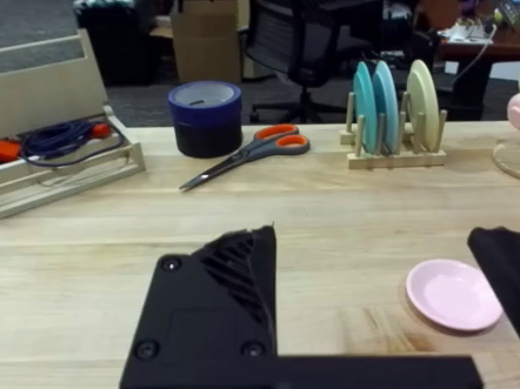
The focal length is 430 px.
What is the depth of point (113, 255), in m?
0.428
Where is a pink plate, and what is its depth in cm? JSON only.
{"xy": [448, 288], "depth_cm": 38.1}
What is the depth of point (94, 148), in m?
0.528
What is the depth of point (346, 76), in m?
3.036
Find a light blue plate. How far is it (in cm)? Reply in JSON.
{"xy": [362, 79], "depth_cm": 50.2}
